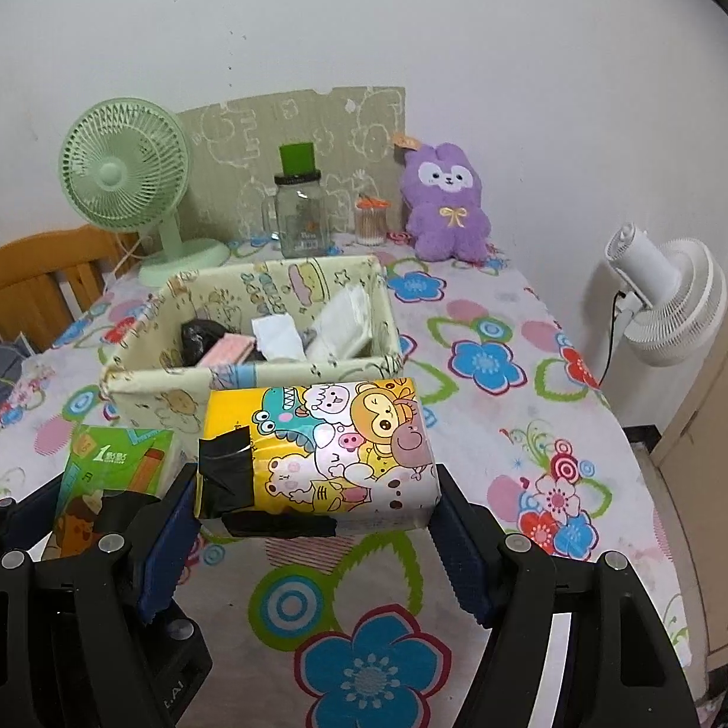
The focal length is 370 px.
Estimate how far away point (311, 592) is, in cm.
19.2
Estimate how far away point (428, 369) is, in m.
0.34
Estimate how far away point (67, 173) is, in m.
0.39
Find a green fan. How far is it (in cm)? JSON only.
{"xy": [125, 155], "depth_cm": 37.6}
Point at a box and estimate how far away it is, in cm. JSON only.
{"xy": [144, 377], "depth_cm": 20.6}
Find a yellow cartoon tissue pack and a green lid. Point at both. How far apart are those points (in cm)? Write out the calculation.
Yellow cartoon tissue pack: at (325, 460), depth: about 10.7 cm
Green lid: at (295, 155), depth: about 46.1 cm
Offset in the image plane: about 34.6 cm
Depth offset = 46.1 - 10.7 = 35.4 cm
Distance = sqrt(offset in the image plane^2 + depth offset^2) = sqrt(34.6^2 + 35.4^2) = 49.5 cm
